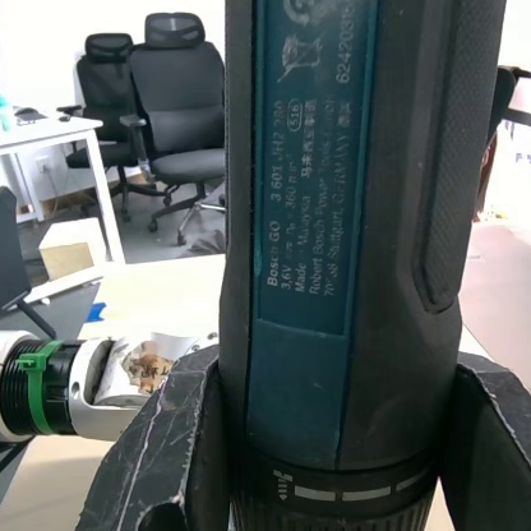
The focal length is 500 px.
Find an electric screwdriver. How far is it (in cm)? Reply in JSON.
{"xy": [358, 121], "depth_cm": 5.8}
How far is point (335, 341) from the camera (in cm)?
6.4
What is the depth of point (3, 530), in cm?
32.9
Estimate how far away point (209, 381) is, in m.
0.075
